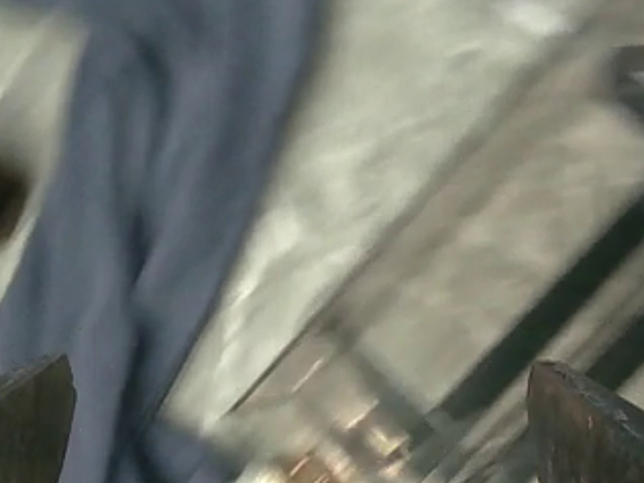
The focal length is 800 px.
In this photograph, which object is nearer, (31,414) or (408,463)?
(31,414)

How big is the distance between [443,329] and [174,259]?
13.0cm

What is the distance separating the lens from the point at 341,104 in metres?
0.373

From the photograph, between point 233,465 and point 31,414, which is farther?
point 233,465

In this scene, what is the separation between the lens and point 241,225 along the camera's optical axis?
37.8 centimetres

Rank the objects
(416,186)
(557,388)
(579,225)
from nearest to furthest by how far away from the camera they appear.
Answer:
1. (557,388)
2. (579,225)
3. (416,186)

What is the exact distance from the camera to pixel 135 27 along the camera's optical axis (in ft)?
1.292

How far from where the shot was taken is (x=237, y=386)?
380 mm

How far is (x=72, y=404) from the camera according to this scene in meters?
0.153

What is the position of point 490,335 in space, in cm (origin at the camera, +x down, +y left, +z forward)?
(4.0, -7.2, 34.0)

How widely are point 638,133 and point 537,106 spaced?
0.043m

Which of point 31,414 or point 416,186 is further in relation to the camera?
point 416,186

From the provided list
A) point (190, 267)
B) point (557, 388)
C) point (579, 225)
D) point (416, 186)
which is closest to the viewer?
point (557, 388)

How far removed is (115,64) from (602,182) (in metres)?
0.236

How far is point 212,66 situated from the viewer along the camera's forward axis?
1.238 ft

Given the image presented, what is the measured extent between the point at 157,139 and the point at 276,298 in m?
0.097

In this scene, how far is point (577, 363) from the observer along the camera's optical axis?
0.327 meters

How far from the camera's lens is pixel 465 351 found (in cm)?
34.3

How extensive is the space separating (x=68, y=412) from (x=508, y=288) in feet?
0.752

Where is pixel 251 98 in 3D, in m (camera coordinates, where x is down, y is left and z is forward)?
(-0.065, 0.032, 0.371)

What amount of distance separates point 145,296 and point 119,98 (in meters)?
0.100

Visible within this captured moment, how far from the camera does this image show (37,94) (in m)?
0.435

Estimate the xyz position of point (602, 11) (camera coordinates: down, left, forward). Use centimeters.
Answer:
(-9.6, -11.7, 33.6)
